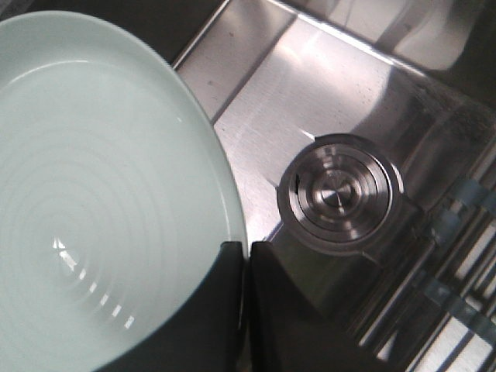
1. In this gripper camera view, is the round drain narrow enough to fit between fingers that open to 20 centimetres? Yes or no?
Yes
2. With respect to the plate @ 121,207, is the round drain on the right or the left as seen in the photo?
Right
